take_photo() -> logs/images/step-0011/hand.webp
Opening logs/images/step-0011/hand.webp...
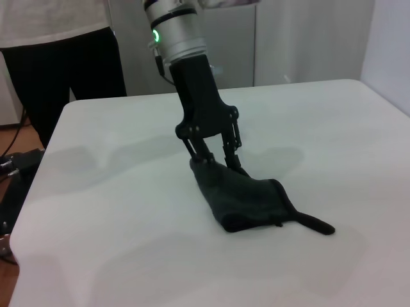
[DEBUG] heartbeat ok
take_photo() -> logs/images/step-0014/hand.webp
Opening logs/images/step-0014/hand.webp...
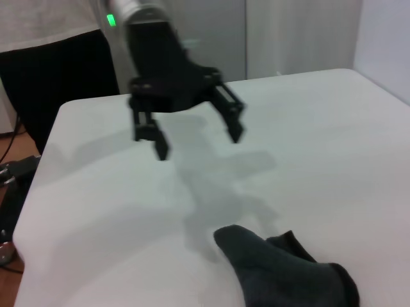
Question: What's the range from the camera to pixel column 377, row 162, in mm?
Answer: 508 mm

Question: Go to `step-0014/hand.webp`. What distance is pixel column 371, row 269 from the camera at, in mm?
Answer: 362 mm

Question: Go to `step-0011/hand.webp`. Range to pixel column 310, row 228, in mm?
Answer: 426 mm

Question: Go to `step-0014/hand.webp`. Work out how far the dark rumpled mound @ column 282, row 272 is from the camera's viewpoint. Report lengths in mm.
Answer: 341 mm

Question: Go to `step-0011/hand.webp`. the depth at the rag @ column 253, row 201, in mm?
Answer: 442 mm

